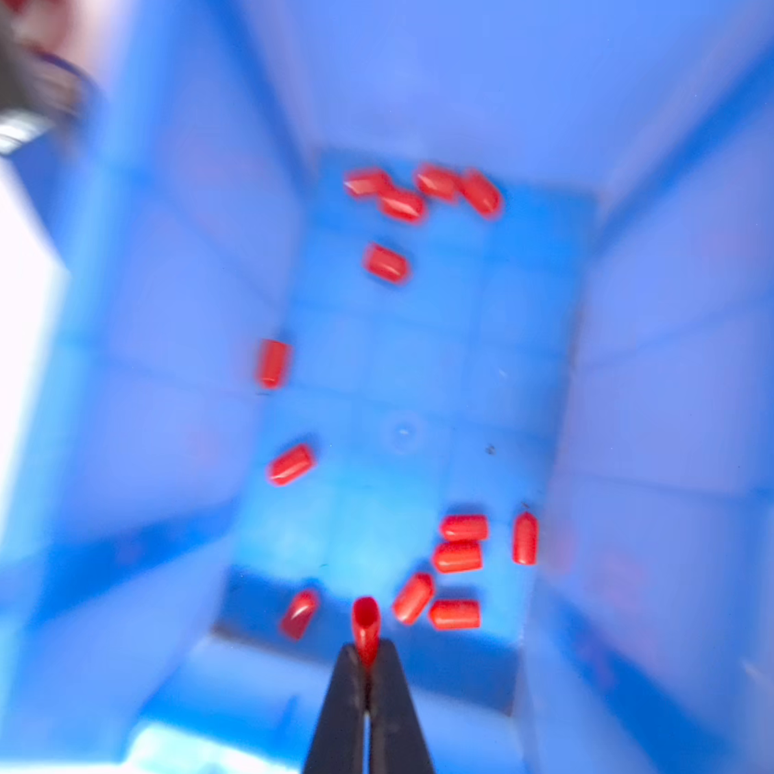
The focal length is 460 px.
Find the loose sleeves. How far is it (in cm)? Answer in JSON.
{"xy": [457, 555], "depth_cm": 18.6}
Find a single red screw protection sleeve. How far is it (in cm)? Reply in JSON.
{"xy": [365, 624], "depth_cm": 9.7}
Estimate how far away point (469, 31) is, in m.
0.149
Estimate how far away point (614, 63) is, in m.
0.147
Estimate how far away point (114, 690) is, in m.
0.130
